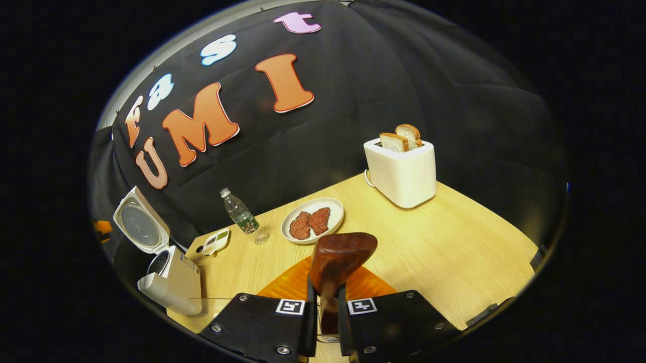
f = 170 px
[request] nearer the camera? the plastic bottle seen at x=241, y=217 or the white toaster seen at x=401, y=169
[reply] the white toaster
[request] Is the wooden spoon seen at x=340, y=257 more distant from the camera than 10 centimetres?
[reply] no
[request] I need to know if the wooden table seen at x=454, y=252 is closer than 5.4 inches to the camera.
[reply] no
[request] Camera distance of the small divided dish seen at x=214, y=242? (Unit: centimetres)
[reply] 52.9 centimetres
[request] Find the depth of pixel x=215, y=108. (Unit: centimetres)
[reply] 45.3 centimetres
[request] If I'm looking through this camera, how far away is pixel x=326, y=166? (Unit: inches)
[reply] 25.6 inches
